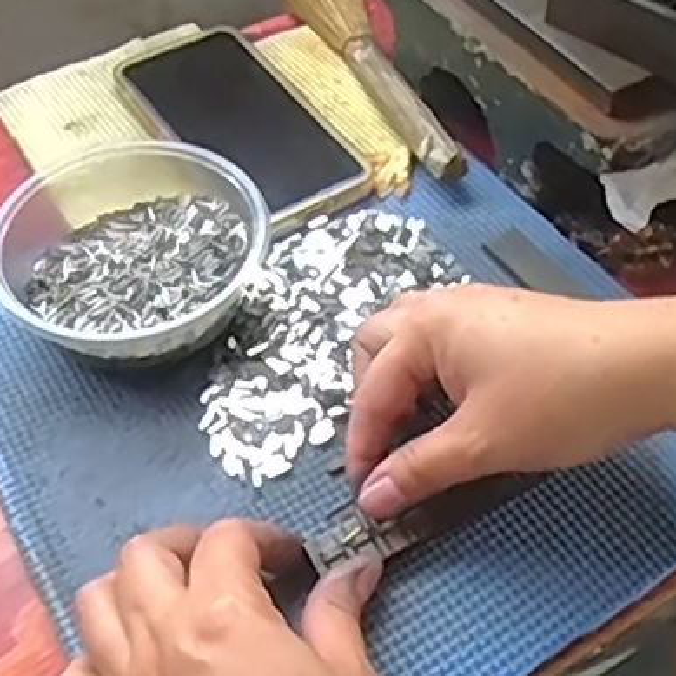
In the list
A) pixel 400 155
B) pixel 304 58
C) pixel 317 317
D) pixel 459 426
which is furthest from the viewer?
pixel 304 58

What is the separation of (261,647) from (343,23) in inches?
15.40

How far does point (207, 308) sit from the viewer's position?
0.40 m

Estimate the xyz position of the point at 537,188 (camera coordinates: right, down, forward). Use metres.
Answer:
(0.096, -0.072, 0.471)

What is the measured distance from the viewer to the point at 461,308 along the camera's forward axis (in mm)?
330

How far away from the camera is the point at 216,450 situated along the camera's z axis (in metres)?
0.39

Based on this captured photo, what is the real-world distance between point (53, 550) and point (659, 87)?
1.010ft

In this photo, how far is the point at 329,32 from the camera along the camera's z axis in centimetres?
56.3

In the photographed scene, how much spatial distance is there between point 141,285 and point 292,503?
0.12m

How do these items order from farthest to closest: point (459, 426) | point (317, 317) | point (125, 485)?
1. point (317, 317)
2. point (125, 485)
3. point (459, 426)

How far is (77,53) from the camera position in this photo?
2.383 ft

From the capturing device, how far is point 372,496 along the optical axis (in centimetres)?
35.3

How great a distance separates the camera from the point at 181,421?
1.300ft

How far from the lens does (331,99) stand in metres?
0.53

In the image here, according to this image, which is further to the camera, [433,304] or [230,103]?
[230,103]

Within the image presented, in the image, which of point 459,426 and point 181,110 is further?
point 181,110

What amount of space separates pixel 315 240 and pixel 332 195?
28 mm

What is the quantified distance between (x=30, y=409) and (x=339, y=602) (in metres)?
0.16

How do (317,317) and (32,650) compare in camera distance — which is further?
(317,317)

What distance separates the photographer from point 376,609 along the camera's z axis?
1.136 feet

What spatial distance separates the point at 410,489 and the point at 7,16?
0.52m

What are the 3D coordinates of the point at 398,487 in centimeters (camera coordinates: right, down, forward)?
(2.1, 5.3, 34.9)

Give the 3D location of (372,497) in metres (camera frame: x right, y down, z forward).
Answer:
(0.012, 0.057, 0.353)
